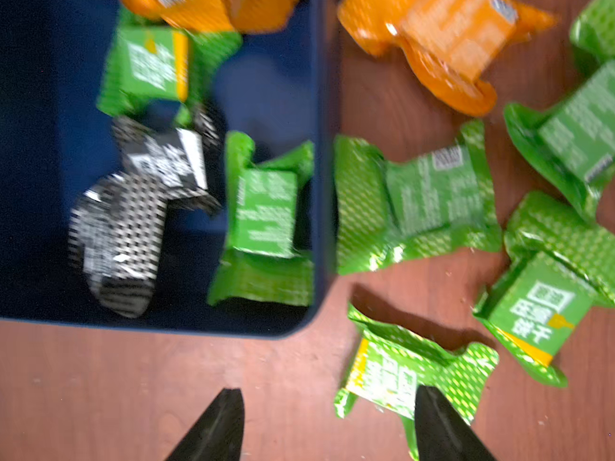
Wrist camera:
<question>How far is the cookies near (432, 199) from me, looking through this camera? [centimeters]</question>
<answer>approximately 14.9 centimeters</answer>
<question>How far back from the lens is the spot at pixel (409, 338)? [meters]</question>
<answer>approximately 0.163 meters</answer>
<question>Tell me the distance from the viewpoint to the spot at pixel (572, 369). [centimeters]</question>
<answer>approximately 15.6 centimeters</answer>
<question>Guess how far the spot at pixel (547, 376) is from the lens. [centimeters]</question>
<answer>approximately 14.3 centimeters</answer>
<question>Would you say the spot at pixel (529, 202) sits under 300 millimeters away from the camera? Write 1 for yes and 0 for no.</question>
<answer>1</answer>
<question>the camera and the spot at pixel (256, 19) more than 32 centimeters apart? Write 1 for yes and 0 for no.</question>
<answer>0</answer>
